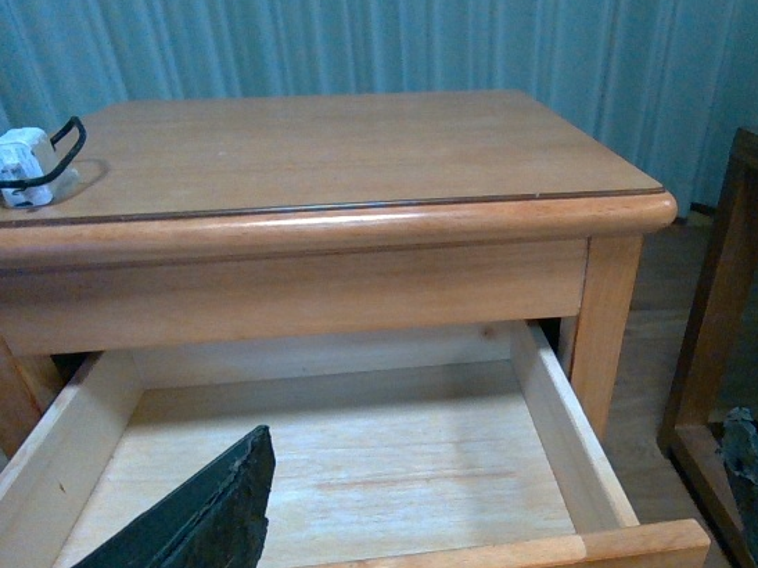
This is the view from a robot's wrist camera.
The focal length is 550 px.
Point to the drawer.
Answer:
(x=554, y=435)
